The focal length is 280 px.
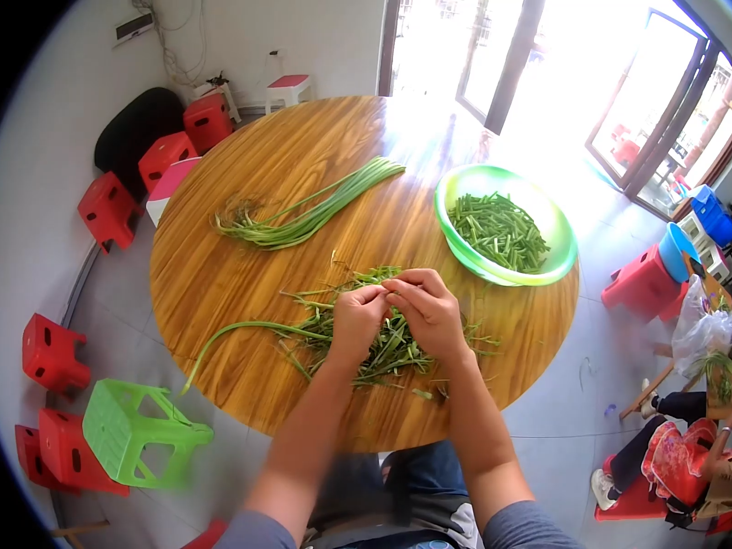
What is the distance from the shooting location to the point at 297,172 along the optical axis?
25.35 inches

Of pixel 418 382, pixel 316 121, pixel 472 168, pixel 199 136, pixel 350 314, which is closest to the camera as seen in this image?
pixel 350 314

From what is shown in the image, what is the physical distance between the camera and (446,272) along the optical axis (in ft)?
1.633

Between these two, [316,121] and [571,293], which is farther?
[316,121]

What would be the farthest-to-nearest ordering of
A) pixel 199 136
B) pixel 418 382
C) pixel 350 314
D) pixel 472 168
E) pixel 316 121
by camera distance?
pixel 199 136 → pixel 316 121 → pixel 472 168 → pixel 418 382 → pixel 350 314

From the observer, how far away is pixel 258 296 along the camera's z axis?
18.60 inches

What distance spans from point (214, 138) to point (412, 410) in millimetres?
1895

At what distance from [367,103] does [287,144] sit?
0.349 metres

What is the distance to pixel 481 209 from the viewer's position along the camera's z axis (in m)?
0.541

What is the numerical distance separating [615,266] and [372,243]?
2102 mm

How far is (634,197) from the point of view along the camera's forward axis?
1860 millimetres

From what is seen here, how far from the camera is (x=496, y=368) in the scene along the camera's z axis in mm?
408

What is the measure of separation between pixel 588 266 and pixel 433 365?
5.832 ft

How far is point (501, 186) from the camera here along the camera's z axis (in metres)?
0.561

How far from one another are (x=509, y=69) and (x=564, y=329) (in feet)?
7.008

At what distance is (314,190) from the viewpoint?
2.012ft

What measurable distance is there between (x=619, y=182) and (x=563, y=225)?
2974 millimetres

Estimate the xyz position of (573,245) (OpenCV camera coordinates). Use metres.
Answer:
(0.388, -0.059, 0.422)

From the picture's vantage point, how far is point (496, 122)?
6.312ft

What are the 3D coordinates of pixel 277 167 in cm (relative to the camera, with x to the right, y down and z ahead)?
(-22.8, -26.9, 65.4)

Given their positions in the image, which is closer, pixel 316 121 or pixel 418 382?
pixel 418 382

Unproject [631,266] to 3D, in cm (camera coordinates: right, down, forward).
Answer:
(162.1, -6.5, 115.2)

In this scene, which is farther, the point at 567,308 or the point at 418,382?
the point at 567,308
